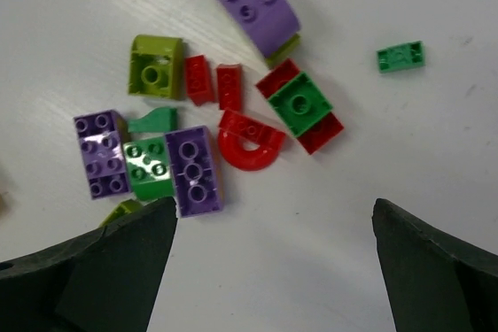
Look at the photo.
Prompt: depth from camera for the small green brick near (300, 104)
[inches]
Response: Roughly 9.2 inches

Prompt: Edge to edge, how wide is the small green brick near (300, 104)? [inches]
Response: Roughly 1.2 inches

